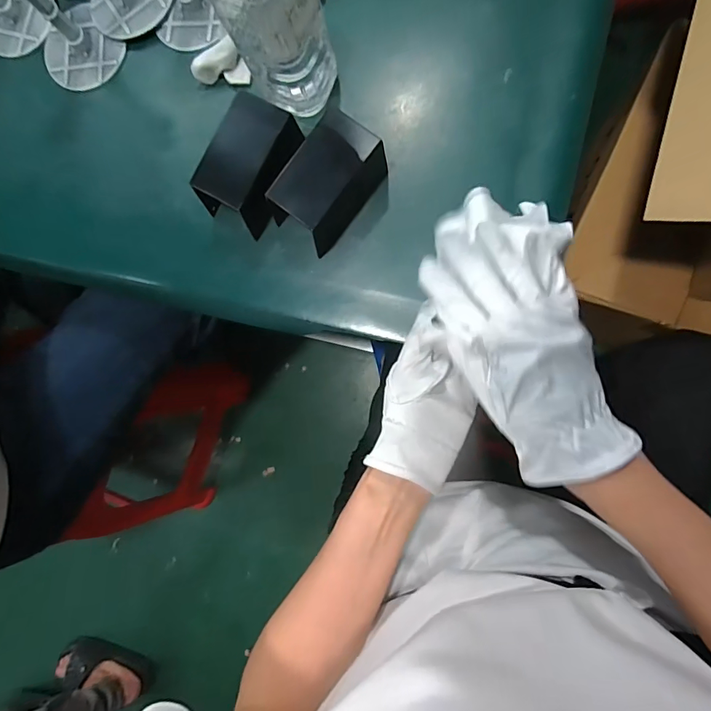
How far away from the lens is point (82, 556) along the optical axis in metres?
1.53

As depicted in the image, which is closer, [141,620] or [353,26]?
[353,26]

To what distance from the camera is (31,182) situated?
1.537ft

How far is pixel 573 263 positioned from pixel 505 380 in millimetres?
568

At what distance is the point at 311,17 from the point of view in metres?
0.34

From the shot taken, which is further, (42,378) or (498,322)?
(42,378)

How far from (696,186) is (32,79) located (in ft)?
2.41

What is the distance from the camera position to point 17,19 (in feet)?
1.60

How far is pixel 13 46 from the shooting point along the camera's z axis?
487 mm

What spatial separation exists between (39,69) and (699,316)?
0.97 m

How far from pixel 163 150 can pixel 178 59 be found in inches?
3.72

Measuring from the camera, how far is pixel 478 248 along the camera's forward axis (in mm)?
330

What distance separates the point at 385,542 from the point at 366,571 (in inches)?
1.00

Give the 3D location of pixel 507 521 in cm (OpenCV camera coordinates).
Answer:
(14.2, 15.5, 41.4)

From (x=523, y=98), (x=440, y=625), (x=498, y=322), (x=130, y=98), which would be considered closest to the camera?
(x=440, y=625)

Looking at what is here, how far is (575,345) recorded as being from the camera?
305 mm

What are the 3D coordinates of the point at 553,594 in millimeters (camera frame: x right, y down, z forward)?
(136, 164, 303)

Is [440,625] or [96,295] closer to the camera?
[440,625]

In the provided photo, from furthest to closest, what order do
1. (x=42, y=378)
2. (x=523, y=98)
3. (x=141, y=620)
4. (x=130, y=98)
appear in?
(x=141, y=620), (x=42, y=378), (x=130, y=98), (x=523, y=98)

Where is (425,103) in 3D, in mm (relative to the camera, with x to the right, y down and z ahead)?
(68, -242, 424)

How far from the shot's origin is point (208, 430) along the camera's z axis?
1123 mm

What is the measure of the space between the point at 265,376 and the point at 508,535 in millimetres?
910

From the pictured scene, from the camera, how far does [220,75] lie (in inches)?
17.36
